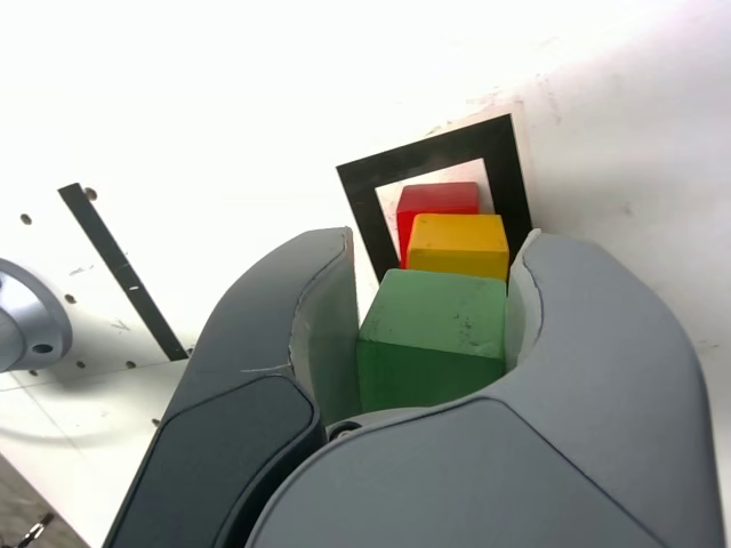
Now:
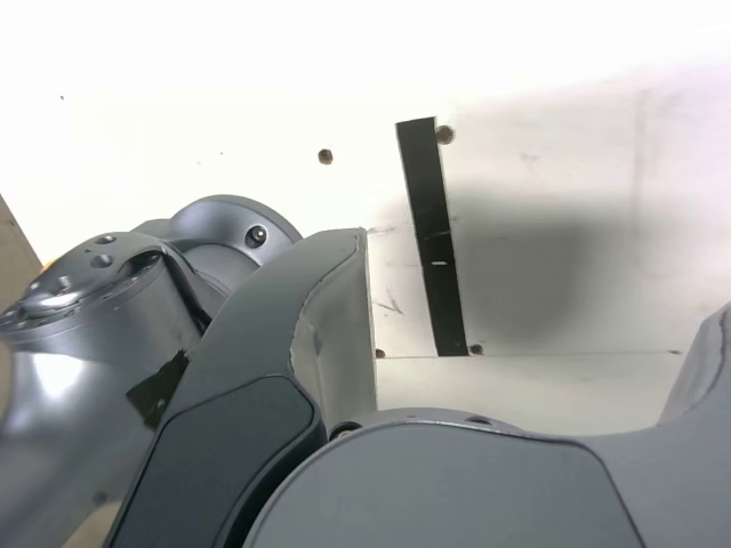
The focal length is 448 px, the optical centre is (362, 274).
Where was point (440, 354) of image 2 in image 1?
[171, 359]
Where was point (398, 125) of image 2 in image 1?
[59, 190]
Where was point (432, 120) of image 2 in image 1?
[78, 185]
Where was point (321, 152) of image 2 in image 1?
[22, 216]
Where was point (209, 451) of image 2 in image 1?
on the gripper
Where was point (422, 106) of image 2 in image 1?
[65, 171]
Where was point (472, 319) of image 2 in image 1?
[176, 328]
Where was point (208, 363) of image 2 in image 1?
on the gripper
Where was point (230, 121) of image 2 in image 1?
out of view
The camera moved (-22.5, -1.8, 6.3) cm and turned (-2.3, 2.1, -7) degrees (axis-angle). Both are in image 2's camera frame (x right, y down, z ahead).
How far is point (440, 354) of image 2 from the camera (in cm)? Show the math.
Same point in image 1: (171, 359)
Lens distortion: small
With the camera's turn undone = (171, 359) rotated by (2.3, -2.1, 7) degrees = (144, 317)
Shift in x = 144 − 440 = -296 px
Pixels from centre = 144 − 362 = -218 px
Depth = (focal length × move right − pixels from centre × move ahead) / shift = (448 × (-22.5) − (-218) × 6.3) / (-296) = (-10080 − (-1373.4)) / (-296) = -8706.6 / (-296) = 29.4 cm
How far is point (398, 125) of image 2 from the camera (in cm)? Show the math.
Same point in image 1: (59, 190)
Lens distortion: small
With the camera's turn undone = (59, 190) rotated by (2.3, -2.1, 7) degrees = (45, 130)
Shift in x = 45 − 398 = -353 px
Pixels from centre = 45 − 362 = -317 px
Depth = (focal length × move right − pixels from centre × move ahead) / shift = (448 × (-22.5) − (-317) × 6.3) / (-353) = (-10080 − (-1997.1)) / (-353) = -8082.9 / (-353) = 22.9 cm
